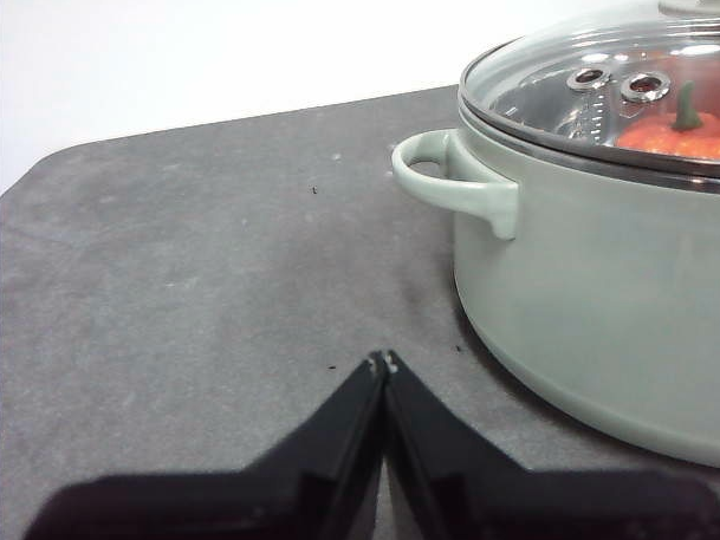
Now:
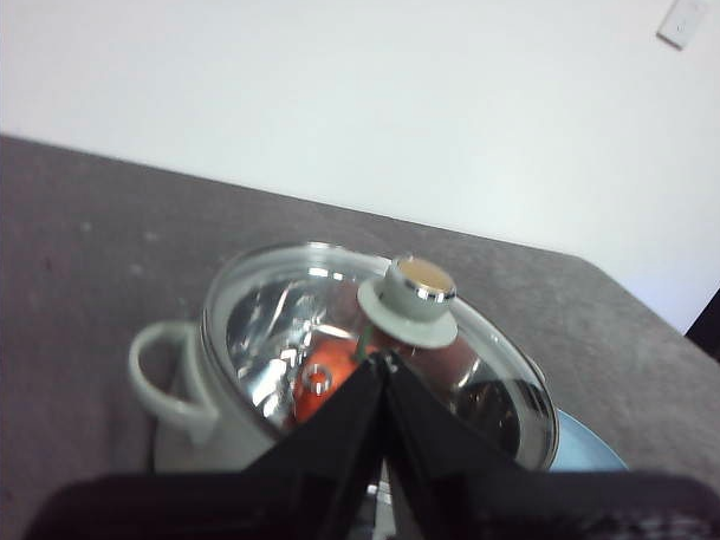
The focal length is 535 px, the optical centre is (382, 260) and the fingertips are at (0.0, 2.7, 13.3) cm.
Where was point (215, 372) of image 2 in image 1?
[497, 138]
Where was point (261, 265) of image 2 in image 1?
[508, 61]
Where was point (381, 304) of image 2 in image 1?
out of view
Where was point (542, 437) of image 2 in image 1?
out of view
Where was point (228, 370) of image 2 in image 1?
[509, 126]
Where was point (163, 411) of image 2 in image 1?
[450, 196]
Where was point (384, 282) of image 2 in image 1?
out of view
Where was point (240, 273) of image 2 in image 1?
[488, 77]
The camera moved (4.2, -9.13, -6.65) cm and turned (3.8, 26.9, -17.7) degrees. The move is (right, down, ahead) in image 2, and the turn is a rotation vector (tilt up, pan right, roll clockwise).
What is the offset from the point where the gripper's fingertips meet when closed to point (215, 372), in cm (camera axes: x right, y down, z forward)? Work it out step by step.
Match in image 1: (497, 138)
Lens distortion: small
With the camera's turn undone = (497, 138) rotated by (-3.8, -26.9, 17.7) degrees = (271, 176)
Shift in y = 176 - 372 = -196 px
Pixels from centre = 176 - 260 = -84 px
Depth = (focal length * move down - pixels from centre * move ahead) / shift = (535 * (-9.13) - (-84) * (-6.65)) / (-196) = (-4884.55 - 558.6) / (-196) = -5443.15 / (-196) = 27.8 cm
Right of the camera = (x - centre x) * depth / focal length = (215 - 382) * 27.8 / 535 = -8.7 cm
Down from the camera = (y - centre y) * depth / focal length = (372 - 260) * 27.8 / 535 = 5.8 cm
Offset = (right, down, depth) - fingertips = (-8.7, 5.8, 27.8) - (0.0, 2.7, 13.3) = (-8.7, 3.1, 14.5) cm
Would closing now pinch that exact spot? no
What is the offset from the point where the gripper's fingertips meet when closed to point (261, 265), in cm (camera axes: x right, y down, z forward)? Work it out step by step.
Match in image 1: (508, 61)
Lens distortion: small
With the camera's turn undone = (508, 61) rotated by (-3.8, -26.9, 17.7) degrees = (304, 112)
Shift in y = 112 - 265 = -153 px
Pixels from centre = 112 - 260 = -148 px
Depth = (focal length * move down - pixels from centre * move ahead) / shift = (535 * (-9.13) - (-148) * (-6.65)) / (-153) = (-4884.55 - 984.2) / (-153) = -5868.75 / (-153) = 38.4 cm
Right of the camera = (x - centre x) * depth / focal length = (261 - 382) * 38.4 / 535 = -8.7 cm
Down from the camera = (y - centre y) * depth / focal length = (265 - 260) * 38.4 / 535 = 0.4 cm
Offset = (right, down, depth) - fingertips = (-8.7, 0.4, 38.4) - (0.0, 2.7, 13.3) = (-8.7, -2.3, 25.1) cm
Would closing now pinch that exact spot? no
